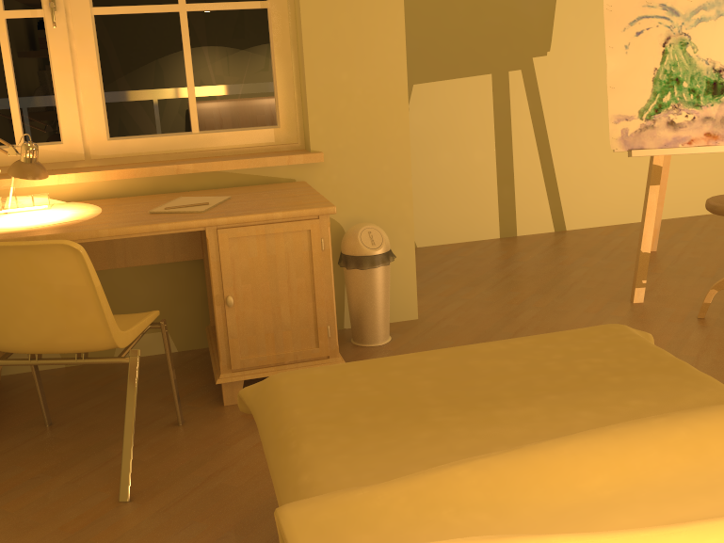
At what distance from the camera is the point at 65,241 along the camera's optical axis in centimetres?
242

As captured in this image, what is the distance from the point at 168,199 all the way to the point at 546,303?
190 cm

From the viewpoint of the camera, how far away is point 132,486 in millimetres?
2616

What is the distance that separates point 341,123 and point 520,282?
1.43 metres

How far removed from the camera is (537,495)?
1.57 metres

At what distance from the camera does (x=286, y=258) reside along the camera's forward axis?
3.08m

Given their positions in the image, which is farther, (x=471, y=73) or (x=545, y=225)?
(x=545, y=225)

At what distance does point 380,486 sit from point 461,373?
0.70m

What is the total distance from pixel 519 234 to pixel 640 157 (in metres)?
1.01

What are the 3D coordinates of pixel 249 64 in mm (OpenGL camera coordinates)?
(-499, 917, -3689)

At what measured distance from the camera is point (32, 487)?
8.68 ft

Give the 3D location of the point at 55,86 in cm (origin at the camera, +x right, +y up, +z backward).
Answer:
(-128, 77, -351)

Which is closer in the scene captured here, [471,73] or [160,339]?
[160,339]

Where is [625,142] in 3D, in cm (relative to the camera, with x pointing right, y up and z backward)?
(125, 61, -392)

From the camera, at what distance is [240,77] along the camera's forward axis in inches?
145

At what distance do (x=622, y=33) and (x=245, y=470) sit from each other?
2682mm

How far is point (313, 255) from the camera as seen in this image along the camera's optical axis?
3088 mm

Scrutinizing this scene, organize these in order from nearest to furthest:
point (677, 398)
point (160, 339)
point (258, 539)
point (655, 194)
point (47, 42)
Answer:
point (677, 398) → point (258, 539) → point (47, 42) → point (160, 339) → point (655, 194)

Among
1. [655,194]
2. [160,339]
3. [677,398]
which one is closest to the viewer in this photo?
[677,398]

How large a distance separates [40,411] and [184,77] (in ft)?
4.94

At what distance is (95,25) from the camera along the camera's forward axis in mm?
3510

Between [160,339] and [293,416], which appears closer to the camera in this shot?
[293,416]

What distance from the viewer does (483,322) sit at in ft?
12.8
